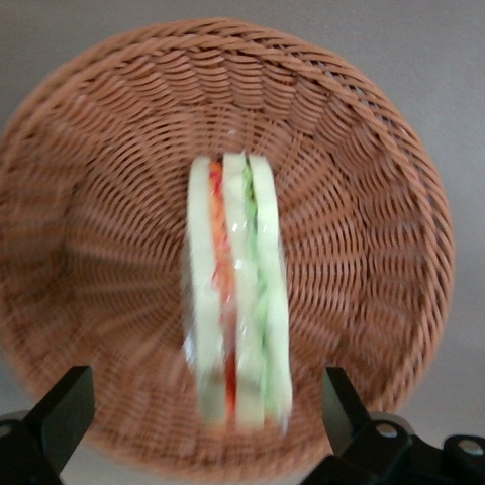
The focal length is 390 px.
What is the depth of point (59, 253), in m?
0.288
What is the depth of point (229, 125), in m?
0.255
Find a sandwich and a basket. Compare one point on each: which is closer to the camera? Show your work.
Sandwich: pixel (235, 294), depth ≈ 19.2 cm
Basket: pixel (57, 233), depth ≈ 28.3 cm
Depths: 19.2 < 28.3
Closer to the camera: sandwich
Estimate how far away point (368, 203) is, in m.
0.254
